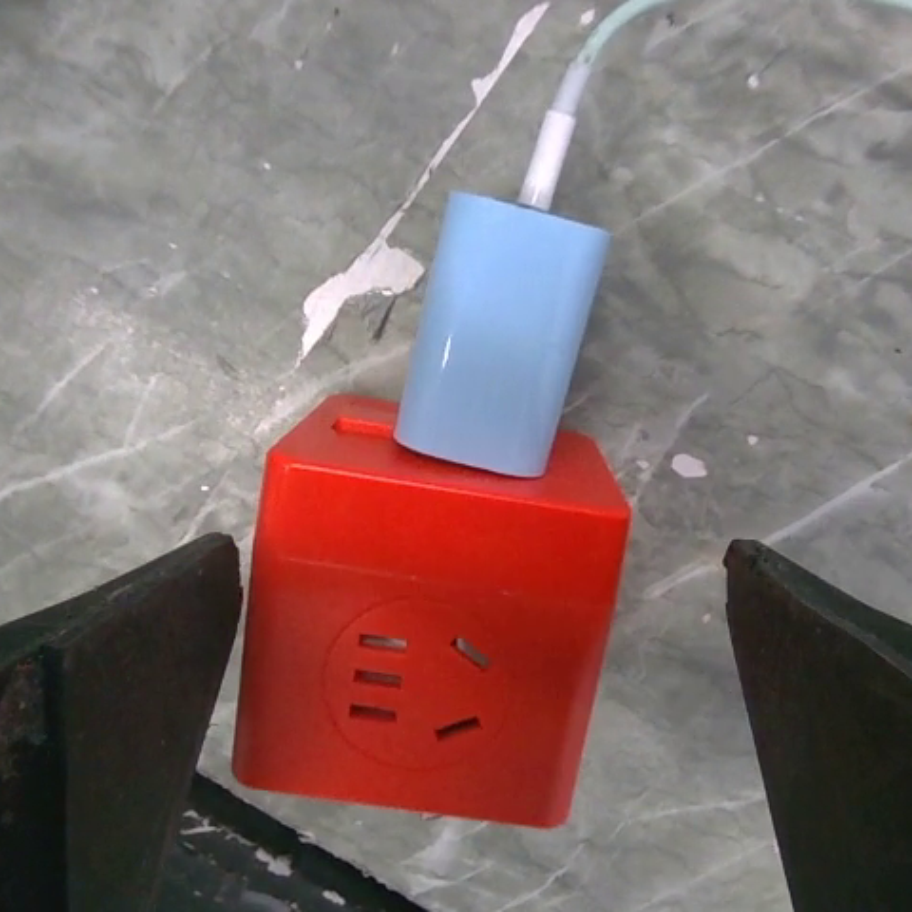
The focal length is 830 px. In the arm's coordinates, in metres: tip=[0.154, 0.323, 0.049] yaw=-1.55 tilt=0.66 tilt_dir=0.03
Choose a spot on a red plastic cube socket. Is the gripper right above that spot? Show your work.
Red plastic cube socket: at (437, 565)
Spot straight below the gripper: (479, 555)
Gap right in the picture ≈ -0.006 m
Gap up in the picture ≈ 0.005 m
Picture right, in the arm's axes = (cos(yaw), sin(yaw)) = (cos(-1.55), sin(-1.55)) = (0.021, -1.000)
Picture up, in the arm's axes = (-sin(yaw), cos(yaw)) = (1.000, 0.021)
Move = gap right × picture right + gap up × picture up = -0.006 × (0.021, -1.000) + 0.005 × (1.000, 0.021) = (0.005, 0.006) m
Target = tip + move = (0.154, 0.323) + (0.005, 0.006) = (0.159, 0.329) m
Length of the move = √(0.005² + 0.006²) = 0.008 m
Lined up (within 0.02 m)? 0.008 < 0.02, so yes
